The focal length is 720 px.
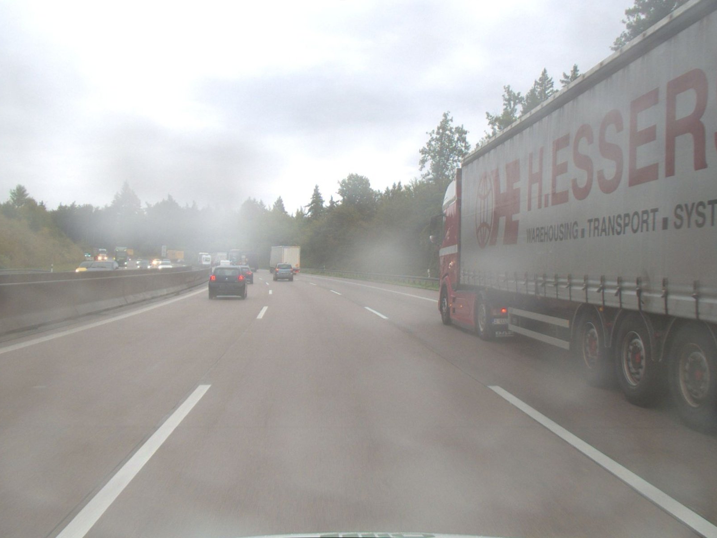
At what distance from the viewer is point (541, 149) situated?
11.8 m

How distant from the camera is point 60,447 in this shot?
6.06 m

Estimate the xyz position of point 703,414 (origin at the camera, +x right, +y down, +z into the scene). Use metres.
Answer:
(3.30, 1.33, 7.01)

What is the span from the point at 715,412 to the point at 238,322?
14115mm

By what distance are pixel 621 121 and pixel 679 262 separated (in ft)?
6.84

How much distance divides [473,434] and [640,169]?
3603 mm

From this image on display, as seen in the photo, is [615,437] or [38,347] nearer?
[615,437]

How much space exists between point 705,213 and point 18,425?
6.77 meters

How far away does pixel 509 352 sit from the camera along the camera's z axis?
555 inches

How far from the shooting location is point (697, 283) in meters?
6.97

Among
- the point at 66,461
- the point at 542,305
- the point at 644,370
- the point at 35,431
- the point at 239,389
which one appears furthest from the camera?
the point at 542,305

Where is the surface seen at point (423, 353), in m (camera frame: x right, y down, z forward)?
(1.14, 1.41, 12.73)

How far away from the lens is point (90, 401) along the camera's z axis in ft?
26.5

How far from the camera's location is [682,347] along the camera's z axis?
7.47 m

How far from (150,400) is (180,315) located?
47.1 feet

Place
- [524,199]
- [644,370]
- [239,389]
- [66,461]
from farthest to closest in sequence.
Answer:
[524,199] → [239,389] → [644,370] → [66,461]

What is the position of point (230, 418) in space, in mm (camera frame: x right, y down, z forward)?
(-1293, 1436, 7292)

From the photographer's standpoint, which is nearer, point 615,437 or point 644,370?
point 615,437

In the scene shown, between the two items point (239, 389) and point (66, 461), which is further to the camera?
point (239, 389)

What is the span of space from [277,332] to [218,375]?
6.55 m

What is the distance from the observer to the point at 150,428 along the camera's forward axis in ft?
22.5

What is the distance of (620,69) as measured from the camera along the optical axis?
8813 mm

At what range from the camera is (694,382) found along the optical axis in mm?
7198
